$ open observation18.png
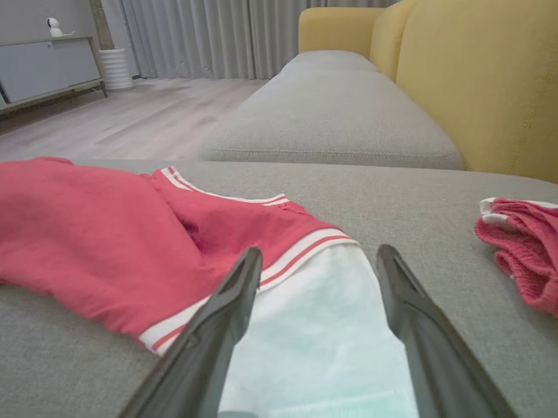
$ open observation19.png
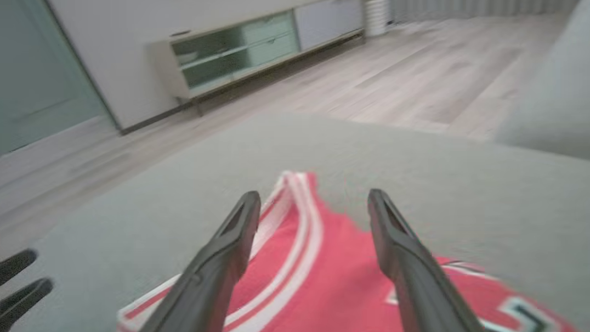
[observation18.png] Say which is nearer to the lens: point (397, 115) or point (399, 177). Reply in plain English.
Point (399, 177) is nearer.
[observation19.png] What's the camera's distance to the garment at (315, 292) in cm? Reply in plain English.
The garment at (315, 292) sits about 16.8 cm away.
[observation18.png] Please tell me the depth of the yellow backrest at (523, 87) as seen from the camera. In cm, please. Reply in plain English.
It's 42.2 cm away.
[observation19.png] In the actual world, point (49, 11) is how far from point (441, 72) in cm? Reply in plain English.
I'd say 226.0 cm.
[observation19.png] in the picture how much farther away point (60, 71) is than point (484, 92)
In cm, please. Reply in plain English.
I'd say 119.4 cm.
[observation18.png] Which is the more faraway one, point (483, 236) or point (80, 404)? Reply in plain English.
Farther: point (483, 236)
